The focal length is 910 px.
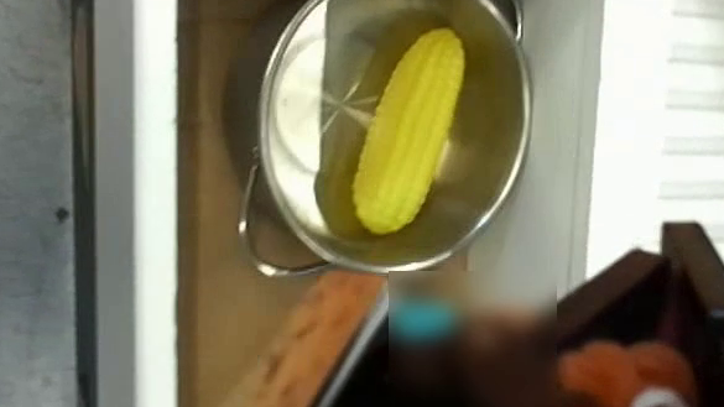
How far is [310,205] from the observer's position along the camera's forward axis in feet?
1.248

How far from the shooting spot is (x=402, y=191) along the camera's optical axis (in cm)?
37.5

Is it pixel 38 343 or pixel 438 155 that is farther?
pixel 38 343

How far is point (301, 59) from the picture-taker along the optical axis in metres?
0.368

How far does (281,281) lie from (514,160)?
0.358ft

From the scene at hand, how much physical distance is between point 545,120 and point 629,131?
0.043 m

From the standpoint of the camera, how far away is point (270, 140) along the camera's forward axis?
0.372 m

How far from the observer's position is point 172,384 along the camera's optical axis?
12.00 inches

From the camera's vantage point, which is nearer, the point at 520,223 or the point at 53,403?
the point at 520,223

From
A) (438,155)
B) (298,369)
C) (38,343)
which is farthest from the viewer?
(38,343)

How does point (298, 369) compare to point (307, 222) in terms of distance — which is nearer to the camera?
point (298, 369)

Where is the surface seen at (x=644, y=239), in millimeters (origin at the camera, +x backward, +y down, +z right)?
(-347, 14, 111)

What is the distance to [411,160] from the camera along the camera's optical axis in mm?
375

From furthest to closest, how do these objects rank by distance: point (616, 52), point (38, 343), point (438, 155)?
point (38, 343) > point (438, 155) > point (616, 52)

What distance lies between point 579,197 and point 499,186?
0.125 ft

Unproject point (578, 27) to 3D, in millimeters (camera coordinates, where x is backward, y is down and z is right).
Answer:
(-343, -68, 84)

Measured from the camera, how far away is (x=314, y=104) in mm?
376

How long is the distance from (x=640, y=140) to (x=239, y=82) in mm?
158

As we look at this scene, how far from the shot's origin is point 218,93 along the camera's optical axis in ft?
1.195

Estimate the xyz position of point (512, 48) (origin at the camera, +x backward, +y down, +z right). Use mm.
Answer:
(-367, -64, 62)

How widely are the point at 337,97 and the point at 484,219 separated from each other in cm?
7.9

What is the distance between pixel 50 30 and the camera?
2.633ft

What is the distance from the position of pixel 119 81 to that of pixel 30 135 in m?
0.540
